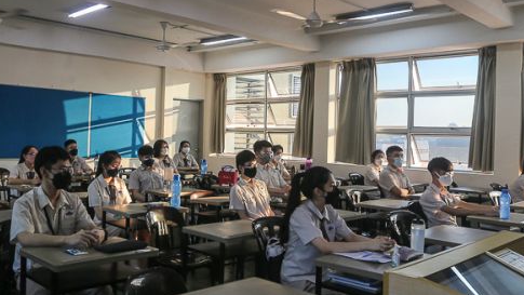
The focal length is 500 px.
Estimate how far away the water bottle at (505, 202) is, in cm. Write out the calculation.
Edges: (505, 185), (504, 219)
Real span ≈ 29.6 cm
Span in pixels = √((505 − 504)² + (219 − 185)²) = 34 px
Distance from the camera = focal length × real span / span in pixels = 500 × 29.6 / 34 = 435.3 cm
